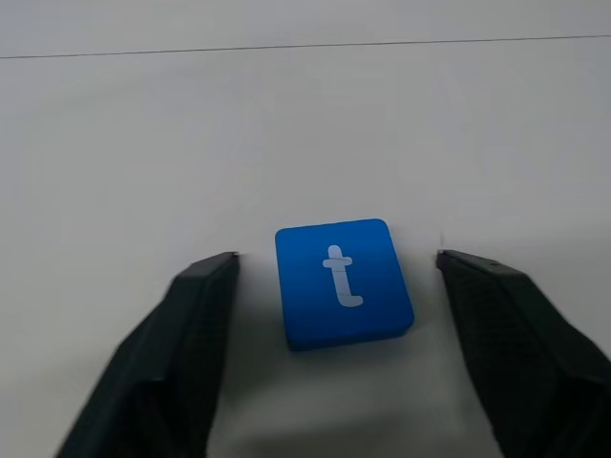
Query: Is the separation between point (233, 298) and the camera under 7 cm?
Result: no
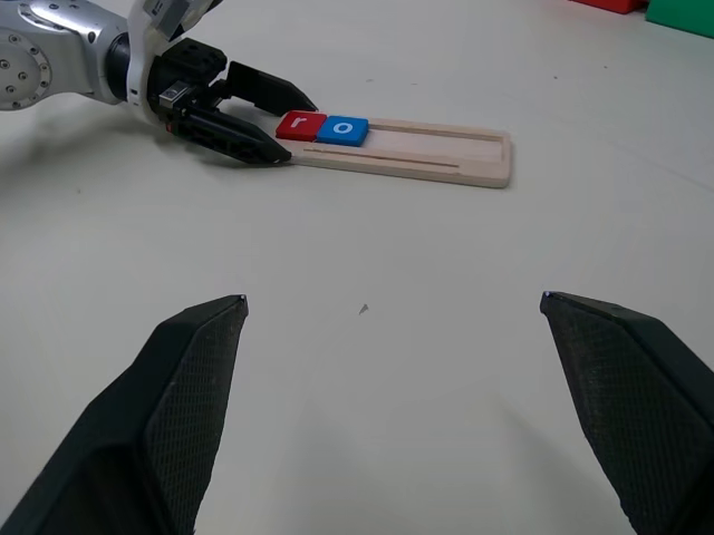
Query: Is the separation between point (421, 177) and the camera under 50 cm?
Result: yes
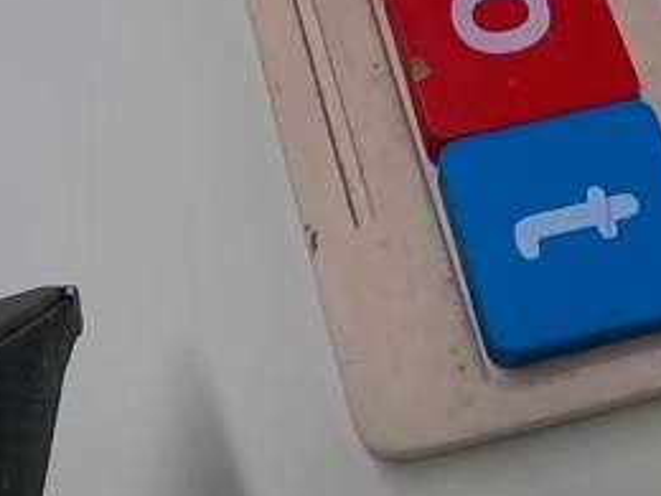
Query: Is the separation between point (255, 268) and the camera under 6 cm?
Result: no
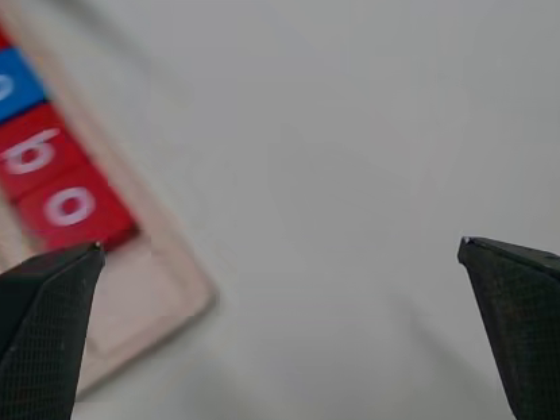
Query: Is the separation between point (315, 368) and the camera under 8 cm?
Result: no
